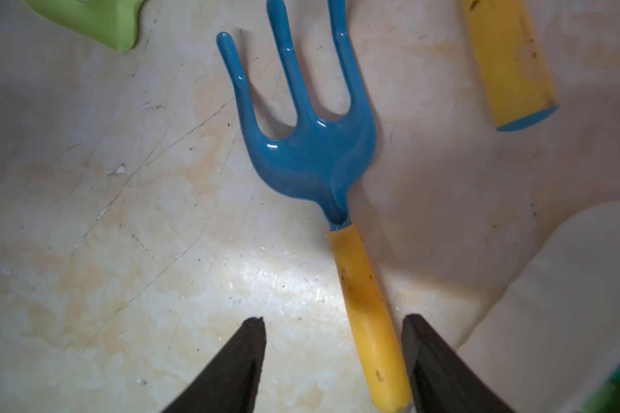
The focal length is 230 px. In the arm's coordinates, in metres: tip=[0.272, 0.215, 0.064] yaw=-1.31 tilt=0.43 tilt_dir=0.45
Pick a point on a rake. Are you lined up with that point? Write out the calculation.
Rake: at (313, 153)
Going straight down, the gripper lands at: (339, 283)
Error right in the image ≈ -0.014 m
Error up in the image ≈ 0.075 m
Image right, in the arm's axes = (cos(yaw), sin(yaw)) = (cos(-1.31), sin(-1.31)) = (0.258, -0.966)
Image up, in the arm's axes = (-sin(yaw), cos(yaw)) = (0.966, 0.258)
Move = error right · image right + error up · image up = -0.014 · (0.258, -0.966) + 0.075 · (0.966, 0.258) = (0.069, 0.033) m
Goal = tip + move = (0.272, 0.215) + (0.069, 0.033) = (0.341, 0.248) m
Distance to move = √(0.069² + 0.033²) = 0.076 m
Lined up (within 0.02 m)? 0.076 ≥ 0.02, so no
